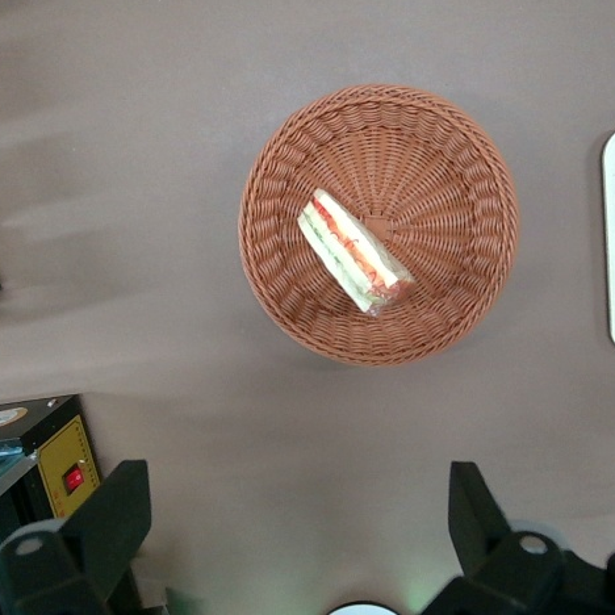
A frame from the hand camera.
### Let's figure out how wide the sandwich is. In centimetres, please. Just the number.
5.6

